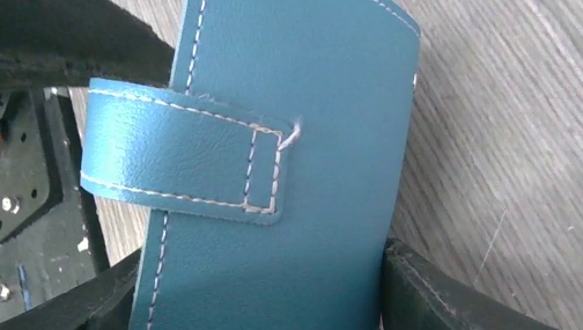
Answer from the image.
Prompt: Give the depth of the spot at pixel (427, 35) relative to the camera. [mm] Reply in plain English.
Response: Approximately 185 millimetres.

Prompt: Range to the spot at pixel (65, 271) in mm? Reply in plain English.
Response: 278 millimetres or so.

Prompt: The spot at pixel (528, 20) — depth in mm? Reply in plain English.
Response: Roughly 166 millimetres from the viewpoint.

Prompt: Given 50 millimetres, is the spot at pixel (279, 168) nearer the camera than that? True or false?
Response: False.

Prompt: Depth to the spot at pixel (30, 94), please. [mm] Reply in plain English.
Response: About 312 millimetres.

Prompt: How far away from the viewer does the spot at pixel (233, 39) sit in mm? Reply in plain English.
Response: Roughly 101 millimetres from the viewpoint.

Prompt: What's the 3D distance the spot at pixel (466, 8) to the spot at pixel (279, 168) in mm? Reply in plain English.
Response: approx 111 millimetres

